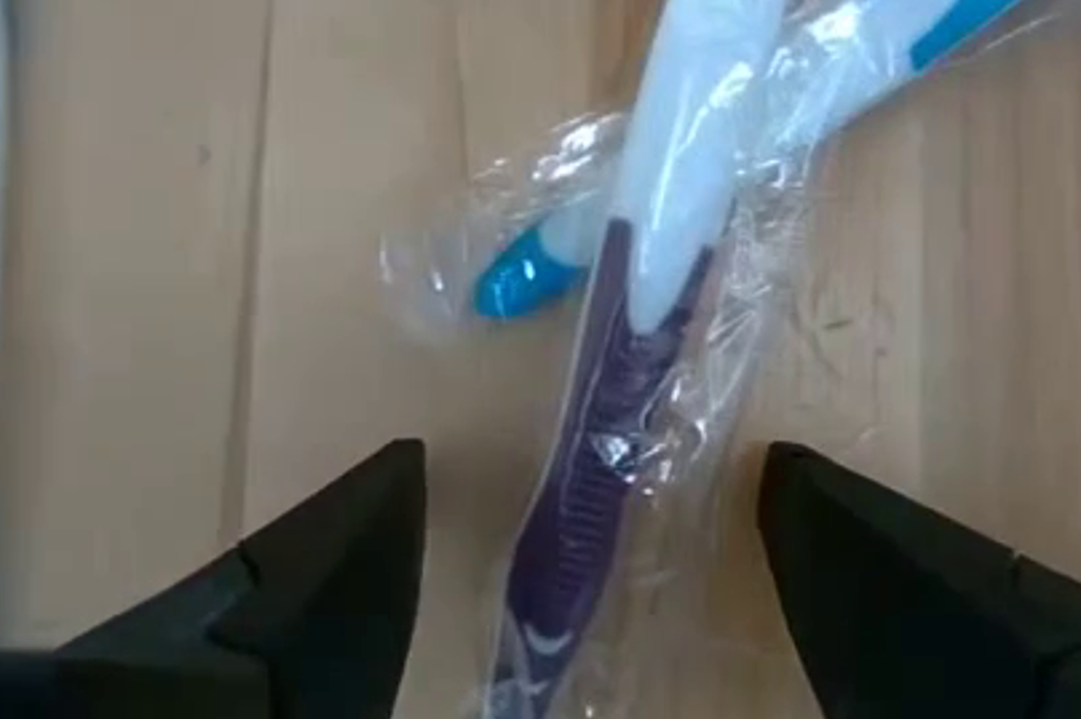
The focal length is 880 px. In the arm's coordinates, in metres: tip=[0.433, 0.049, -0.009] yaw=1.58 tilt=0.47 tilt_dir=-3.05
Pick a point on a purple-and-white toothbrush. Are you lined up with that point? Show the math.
Purple-and-white toothbrush: at (616, 354)
Going straight down, the gripper lands at: (601, 477)
Offset right in the image ~ 0.001 m
Offset up in the image ~ 0.015 m
Image right, in the arm's axes = (cos(yaw), sin(yaw)) = (cos(1.58), sin(1.58)) = (-0.009, 1.000)
Image up, in the arm's axes = (-sin(yaw), cos(yaw)) = (-1.000, -0.009)
Move = offset right * image right + offset up * image up = 0.001 * (-0.009, 1.000) + 0.015 * (-1.000, -0.009) = (-0.015, 0.001) m
Target = tip + move = (0.433, 0.049) + (-0.015, 0.001) = (0.418, 0.050) m
Length of the move = sqrt((-0.015)**2 + 0.001**2) = 0.015 m
Lined up (within 0.02 m)? 0.015 < 0.02, so yes
